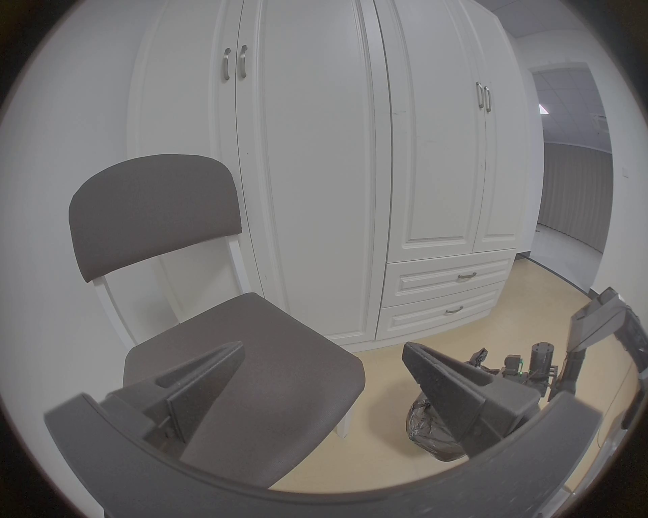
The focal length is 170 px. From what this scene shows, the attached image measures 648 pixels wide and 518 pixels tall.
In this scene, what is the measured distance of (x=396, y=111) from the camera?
1.185 ft

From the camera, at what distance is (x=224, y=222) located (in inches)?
14.75

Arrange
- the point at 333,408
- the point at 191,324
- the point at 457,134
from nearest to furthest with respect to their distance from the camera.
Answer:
the point at 333,408 → the point at 191,324 → the point at 457,134

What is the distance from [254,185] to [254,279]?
0.276 metres

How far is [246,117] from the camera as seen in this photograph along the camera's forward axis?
0.338 metres

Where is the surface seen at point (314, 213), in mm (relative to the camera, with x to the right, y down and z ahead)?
(-25, -123, 459)

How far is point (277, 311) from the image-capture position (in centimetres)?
37.9

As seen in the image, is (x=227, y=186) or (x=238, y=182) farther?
(x=238, y=182)

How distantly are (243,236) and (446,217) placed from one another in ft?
2.097

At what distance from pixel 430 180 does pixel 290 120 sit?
42.4 cm

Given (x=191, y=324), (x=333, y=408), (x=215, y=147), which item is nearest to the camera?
(x=333, y=408)

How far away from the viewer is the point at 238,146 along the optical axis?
14.41 inches

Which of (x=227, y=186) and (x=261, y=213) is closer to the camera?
(x=227, y=186)

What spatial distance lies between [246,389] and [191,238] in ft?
1.030

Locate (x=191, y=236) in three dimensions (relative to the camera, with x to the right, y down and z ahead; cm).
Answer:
(-28.4, -4.9, 32.2)

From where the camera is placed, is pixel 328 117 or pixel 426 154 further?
pixel 426 154

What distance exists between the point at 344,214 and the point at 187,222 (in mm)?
383

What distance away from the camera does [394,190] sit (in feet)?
1.482

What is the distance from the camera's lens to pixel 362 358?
2.298 feet

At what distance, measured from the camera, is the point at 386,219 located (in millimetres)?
484

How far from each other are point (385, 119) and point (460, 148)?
277 millimetres

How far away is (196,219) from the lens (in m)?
0.324

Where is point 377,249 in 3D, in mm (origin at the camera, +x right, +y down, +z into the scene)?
(166, -32, 520)
